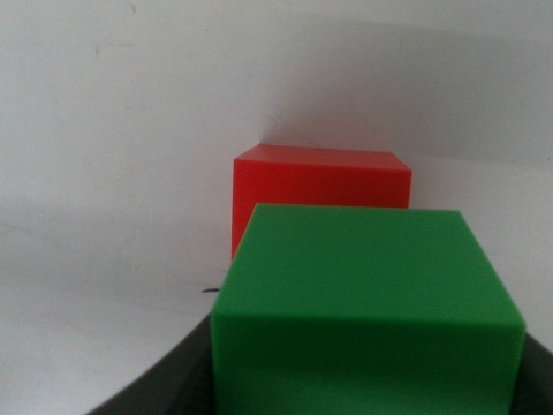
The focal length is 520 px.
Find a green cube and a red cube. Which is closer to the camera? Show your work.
Green cube: pixel (369, 324), depth ≈ 9.0 cm
Red cube: pixel (282, 174), depth ≈ 15.7 cm
Compare the depths: 9.0 < 15.7
Answer: green cube
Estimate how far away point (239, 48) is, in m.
0.187
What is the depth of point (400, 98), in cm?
19.5
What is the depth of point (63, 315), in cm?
21.5
